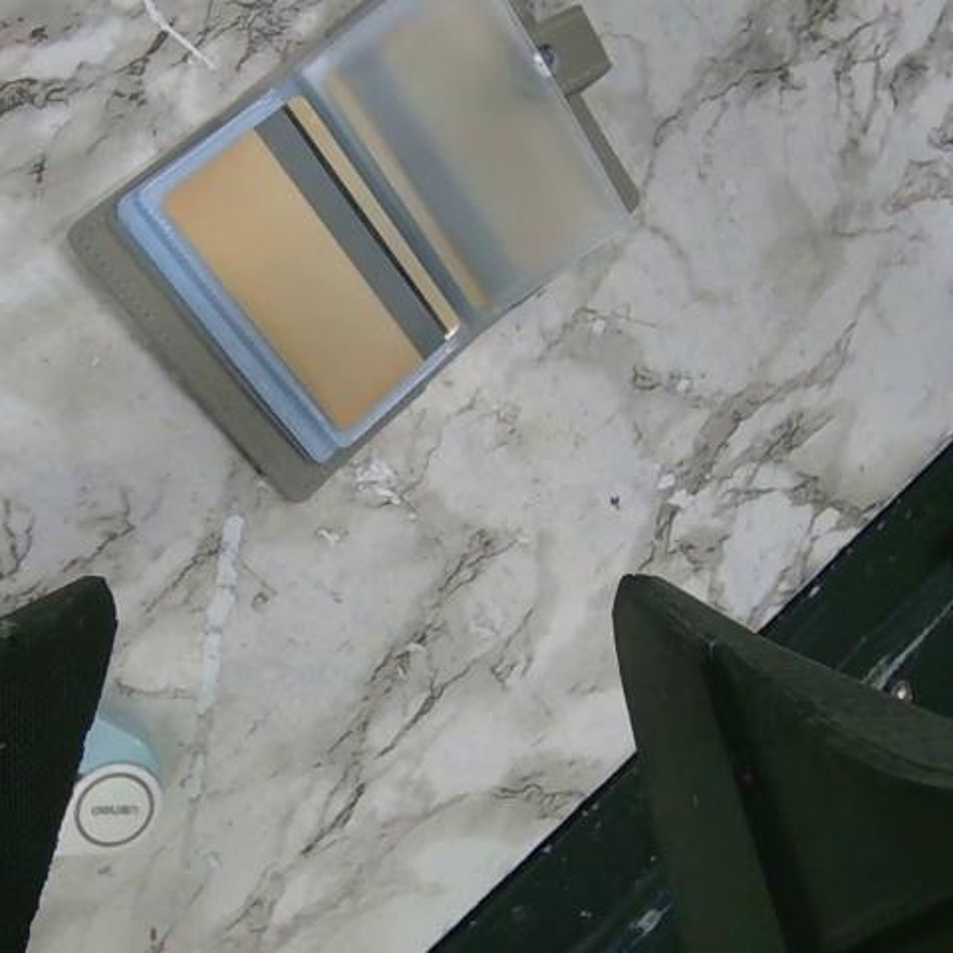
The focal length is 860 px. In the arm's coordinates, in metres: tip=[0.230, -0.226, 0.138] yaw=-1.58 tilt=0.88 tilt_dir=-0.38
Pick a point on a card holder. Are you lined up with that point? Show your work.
Card holder: pixel (312, 253)
Where the gripper would land if it went straight down: (212, 521)
Error right in the picture ~ 0.027 m
Error up in the picture ~ 0.080 m
Picture right, in the arm's axes = (cos(yaw), sin(yaw)) = (cos(-1.58), sin(-1.58)) = (-0.009, -1.000)
Picture up, in the arm's axes = (-sin(yaw), cos(yaw)) = (1.000, -0.009)
Move = error right * picture right + error up * picture up = 0.027 * (-0.009, -1.000) + 0.080 * (1.000, -0.009) = (0.080, -0.028) m
New position = tip + move = (0.230, -0.226) + (0.080, -0.028) = (0.310, -0.254) m
Distance to move = sqrt(0.080**2 + (-0.028)**2) = 0.085 m
Lined up (within 0.02 m)? 0.085 >= 0.02, so no
